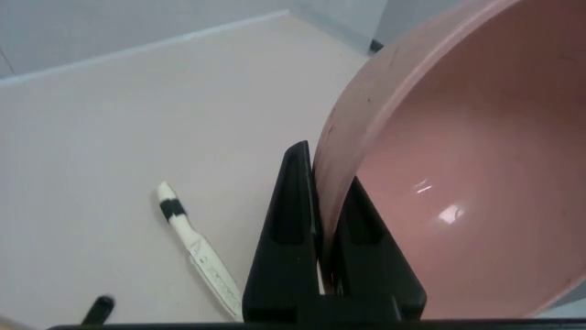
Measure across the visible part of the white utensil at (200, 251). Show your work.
Physical span ≈ 2.6 cm
Opposite edges: (190, 259), (210, 245)
Span in the image = sqrt((210 - 190)^2 + (259 - 245)^2) = 24 px
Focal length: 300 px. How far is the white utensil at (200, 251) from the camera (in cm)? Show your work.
Depth = focal length * physical span / span in the image = 300 * 2.6 / 24 = 32.5 cm
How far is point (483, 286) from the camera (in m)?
0.14
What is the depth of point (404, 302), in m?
0.06
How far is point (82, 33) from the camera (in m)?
0.51
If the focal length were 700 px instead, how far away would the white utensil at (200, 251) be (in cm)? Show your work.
Depth = focal length * physical span / span in the image = 700 * 2.6 / 24 = 75.8 cm
